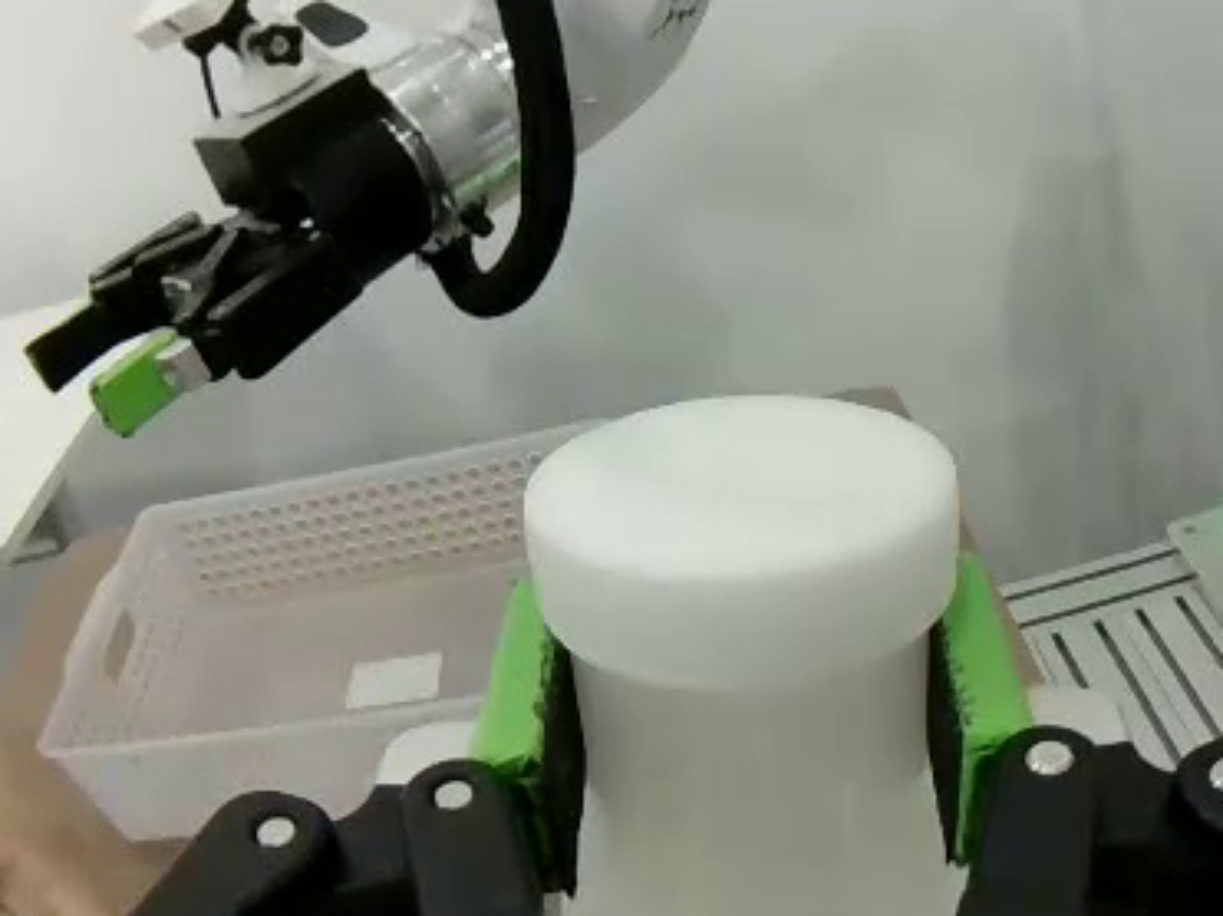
[request] What does the white cap at (743, 542) measure across? No need to be exact.
[reply] 0.05 meters
[request] Given the white cap at (743, 542) and the basket, return the one closer to the camera.
[reply] the white cap
[request] Quick check: how far is the basket at (275, 627) from the white cap at (743, 542)? No need to be exact.
[reply] 0.60 meters
